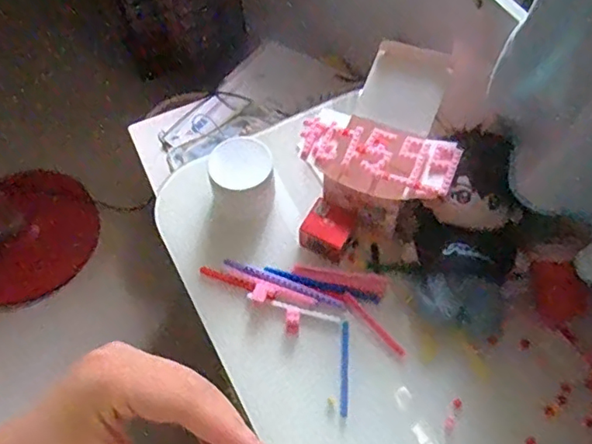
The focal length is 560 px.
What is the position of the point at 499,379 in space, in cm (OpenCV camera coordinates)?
(21.0, 16.3, 58.8)

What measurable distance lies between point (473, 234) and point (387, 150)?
0.130 meters

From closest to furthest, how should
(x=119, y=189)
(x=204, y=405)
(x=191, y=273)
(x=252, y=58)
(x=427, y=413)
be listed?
(x=204, y=405) → (x=427, y=413) → (x=191, y=273) → (x=119, y=189) → (x=252, y=58)

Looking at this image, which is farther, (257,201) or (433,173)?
(257,201)

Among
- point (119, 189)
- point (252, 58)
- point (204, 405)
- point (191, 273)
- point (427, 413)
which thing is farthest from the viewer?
point (252, 58)

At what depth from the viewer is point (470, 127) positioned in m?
0.632

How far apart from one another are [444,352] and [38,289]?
1.592 feet

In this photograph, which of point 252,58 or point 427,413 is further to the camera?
point 252,58

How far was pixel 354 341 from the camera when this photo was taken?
0.618 metres

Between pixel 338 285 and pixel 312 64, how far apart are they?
0.577 metres

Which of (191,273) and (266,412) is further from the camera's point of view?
(191,273)

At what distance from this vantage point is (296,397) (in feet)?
1.955

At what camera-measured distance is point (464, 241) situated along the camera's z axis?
0.616 metres

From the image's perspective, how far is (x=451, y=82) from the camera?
0.643 metres

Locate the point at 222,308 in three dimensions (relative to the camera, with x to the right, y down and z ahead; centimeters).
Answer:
(-8.6, 10.1, 64.5)

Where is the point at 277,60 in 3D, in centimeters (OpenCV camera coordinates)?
(-3.6, -30.6, 106.0)

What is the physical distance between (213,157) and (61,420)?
47.2cm

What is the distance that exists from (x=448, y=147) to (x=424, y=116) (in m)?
0.063

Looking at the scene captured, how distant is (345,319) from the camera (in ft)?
2.063

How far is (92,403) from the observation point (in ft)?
0.747

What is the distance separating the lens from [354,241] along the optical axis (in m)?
0.668

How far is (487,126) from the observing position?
62.9 cm

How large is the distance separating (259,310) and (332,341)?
0.089 metres
